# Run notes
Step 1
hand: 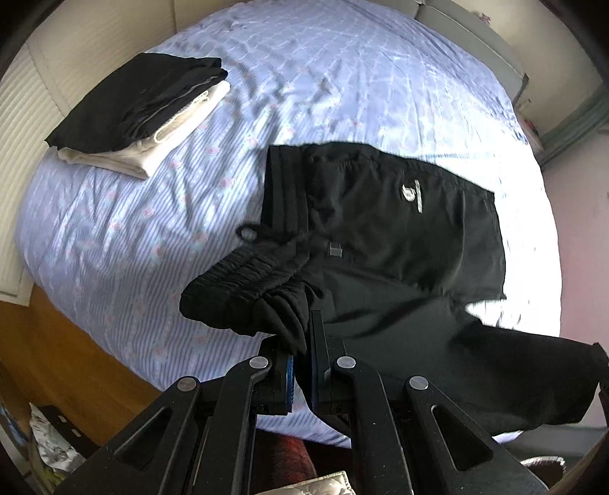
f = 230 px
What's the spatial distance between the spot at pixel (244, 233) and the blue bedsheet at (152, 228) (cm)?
13.9 centimeters
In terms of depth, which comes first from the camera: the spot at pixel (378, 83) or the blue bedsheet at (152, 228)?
The blue bedsheet at (152, 228)
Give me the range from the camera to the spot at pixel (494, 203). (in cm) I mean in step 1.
39.9 centimeters
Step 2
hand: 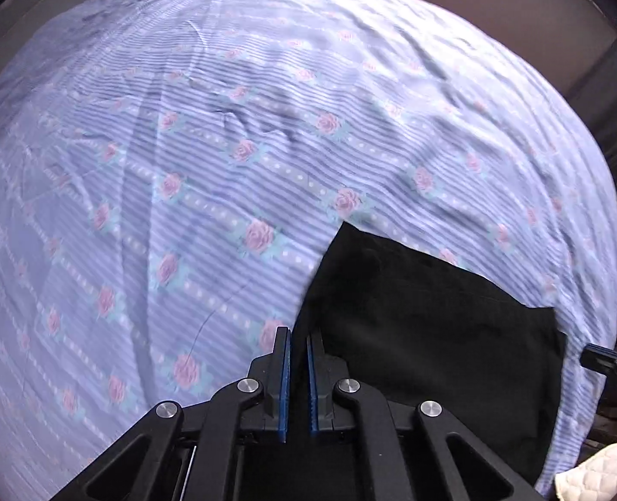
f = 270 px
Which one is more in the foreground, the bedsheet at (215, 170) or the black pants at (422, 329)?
The black pants
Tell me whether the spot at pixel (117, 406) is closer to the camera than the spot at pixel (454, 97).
Yes
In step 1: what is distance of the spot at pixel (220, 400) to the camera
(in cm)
5.7 centimeters
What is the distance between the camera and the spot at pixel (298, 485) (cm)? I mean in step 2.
9.8 centimeters
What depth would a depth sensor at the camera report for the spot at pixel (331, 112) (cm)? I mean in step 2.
16.4 centimeters
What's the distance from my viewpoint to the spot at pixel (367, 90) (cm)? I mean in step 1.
41.3 centimeters
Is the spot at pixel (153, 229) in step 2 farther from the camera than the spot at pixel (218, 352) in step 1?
No
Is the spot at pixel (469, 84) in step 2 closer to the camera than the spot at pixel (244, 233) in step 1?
Yes
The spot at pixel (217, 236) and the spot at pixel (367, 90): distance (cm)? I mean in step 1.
45.1 centimeters
